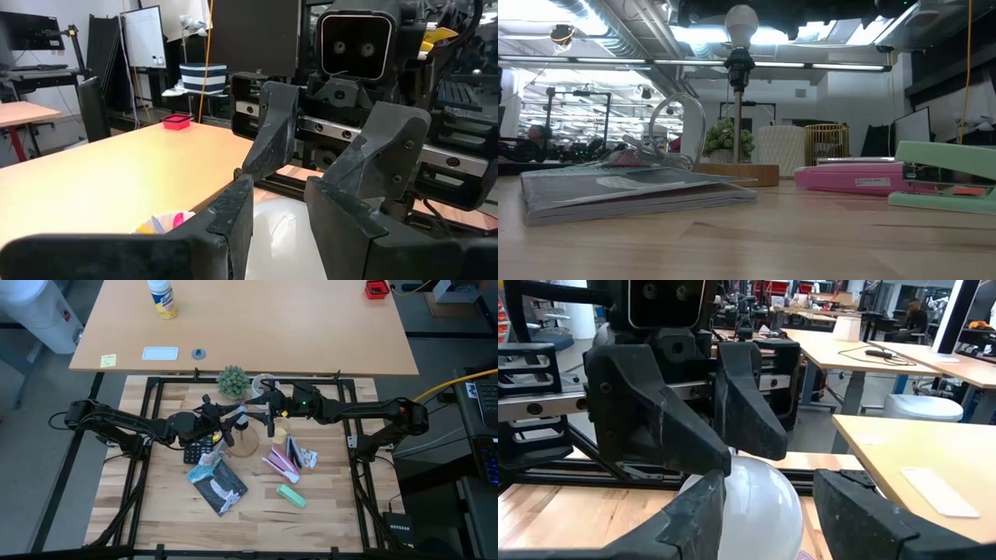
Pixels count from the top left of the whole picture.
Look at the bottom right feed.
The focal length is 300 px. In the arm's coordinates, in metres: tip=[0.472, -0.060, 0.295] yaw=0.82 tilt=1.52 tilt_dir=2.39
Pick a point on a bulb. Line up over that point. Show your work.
Bulb: at (756, 519)
Going straight down, the gripper lands at: (766, 517)
Offset right in the picture ≈ -0.004 m
Offset up in the picture ≈ -0.001 m
Picture right, in the arm's axes = (cos(yaw), sin(yaw)) = (cos(0.82), sin(0.82)) = (0.682, 0.731)
Picture up, in the arm's axes = (-sin(yaw), cos(yaw)) = (-0.731, 0.682)
Move = offset right × picture right + offset up × picture up = -0.004 × (0.682, 0.731) + (-0.001) × (-0.731, 0.682) = (-0.002, -0.004) m
Target = tip + move = (0.472, -0.060) + (-0.002, -0.004) = (0.470, -0.064) m
Length of the move = √((-0.002)² + (-0.004)²) = 0.004 m
Already lined up (within 0.02 m)? 0.004 < 0.02, so yes
